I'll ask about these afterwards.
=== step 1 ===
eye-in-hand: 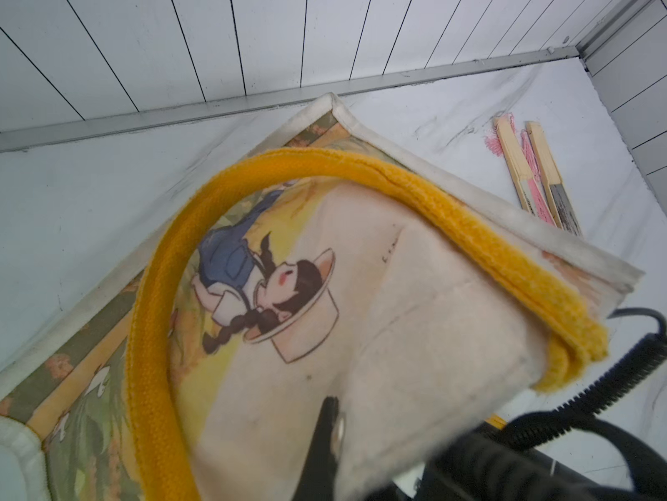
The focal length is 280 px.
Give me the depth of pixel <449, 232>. about 92 millimetres
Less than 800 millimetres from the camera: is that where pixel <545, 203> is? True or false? true
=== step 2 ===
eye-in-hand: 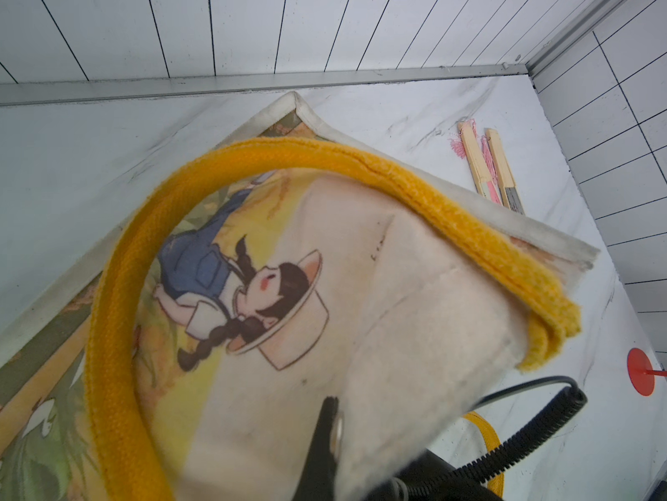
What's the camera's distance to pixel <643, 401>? about 470 millimetres
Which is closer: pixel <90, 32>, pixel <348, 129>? pixel <90, 32>
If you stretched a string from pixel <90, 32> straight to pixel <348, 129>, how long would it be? about 277 millimetres
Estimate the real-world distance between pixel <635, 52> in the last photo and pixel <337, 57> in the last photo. about 535 millimetres
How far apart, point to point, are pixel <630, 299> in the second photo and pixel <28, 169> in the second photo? about 967 millimetres
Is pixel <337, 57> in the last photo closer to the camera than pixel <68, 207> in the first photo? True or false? false
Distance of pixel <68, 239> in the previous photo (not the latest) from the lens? about 289 millimetres
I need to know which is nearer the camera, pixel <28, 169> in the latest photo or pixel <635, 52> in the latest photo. pixel <28, 169> in the latest photo
